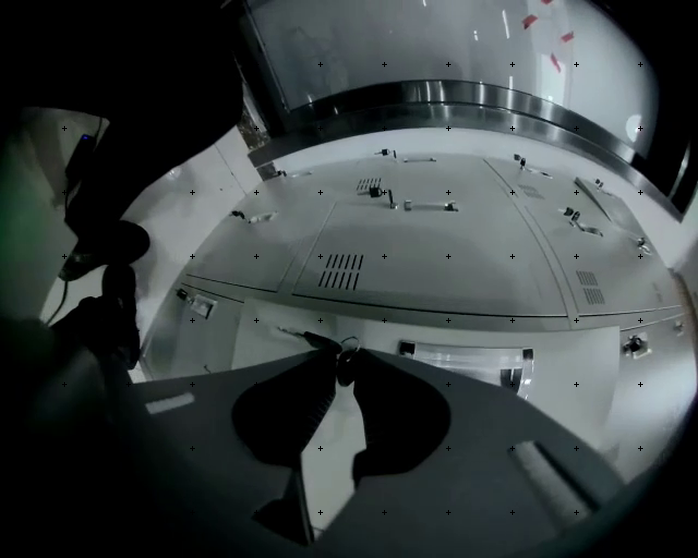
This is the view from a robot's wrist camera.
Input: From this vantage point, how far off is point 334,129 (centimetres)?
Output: 45.3 centimetres
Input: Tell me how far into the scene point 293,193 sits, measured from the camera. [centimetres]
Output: 51.0 centimetres
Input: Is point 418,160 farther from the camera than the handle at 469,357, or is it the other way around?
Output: Point 418,160
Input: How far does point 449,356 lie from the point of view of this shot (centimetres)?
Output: 16.3 centimetres
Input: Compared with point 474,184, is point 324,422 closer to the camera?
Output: Yes
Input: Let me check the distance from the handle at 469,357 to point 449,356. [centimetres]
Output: 2.4 centimetres
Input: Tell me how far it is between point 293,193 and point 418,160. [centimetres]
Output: 42.6 centimetres
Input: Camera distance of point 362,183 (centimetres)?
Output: 43.0 centimetres
